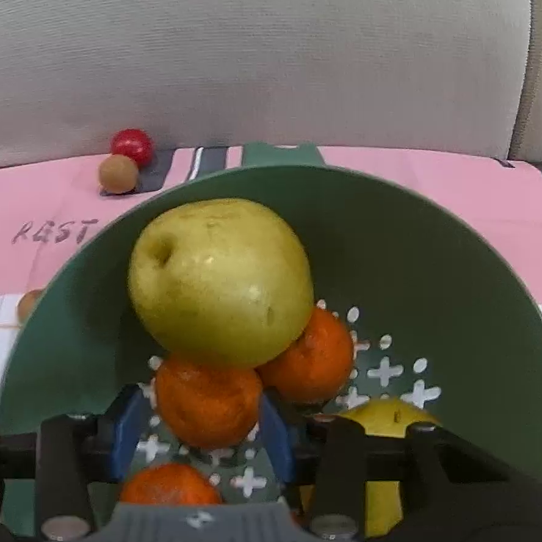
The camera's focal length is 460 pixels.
how wide would u say the small brown round fruit at (x=118, y=173) is
Report lengths in centimeters. Leave out the unit.
2.7
How far is it from the small red fruit at (x=132, y=142) over to the small brown round fruit at (x=118, y=173)? Report lengths in centimeters. Leave out the unit.
3.2
Checking: how far is the small red fruit at (x=132, y=142) from my camera right now? Report lengths in centimeters. Leave out the unit.
30.7
